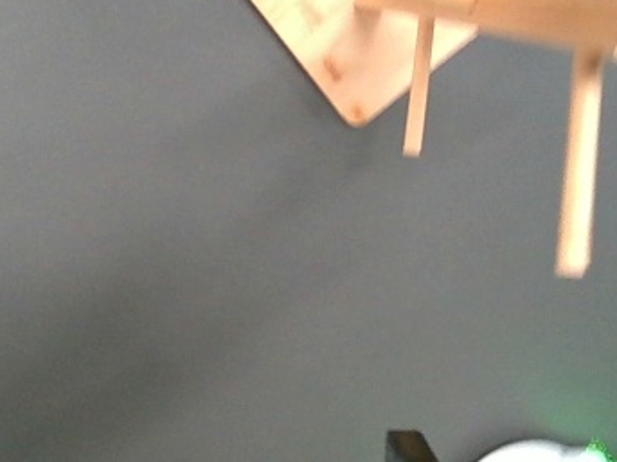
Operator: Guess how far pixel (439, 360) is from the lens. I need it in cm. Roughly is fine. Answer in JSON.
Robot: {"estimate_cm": 68}
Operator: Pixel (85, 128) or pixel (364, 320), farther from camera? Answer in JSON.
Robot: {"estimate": "pixel (364, 320)"}
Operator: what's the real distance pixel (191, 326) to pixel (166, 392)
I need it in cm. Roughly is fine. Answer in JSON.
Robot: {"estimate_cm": 7}
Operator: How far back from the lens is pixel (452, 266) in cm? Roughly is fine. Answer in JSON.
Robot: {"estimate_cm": 65}
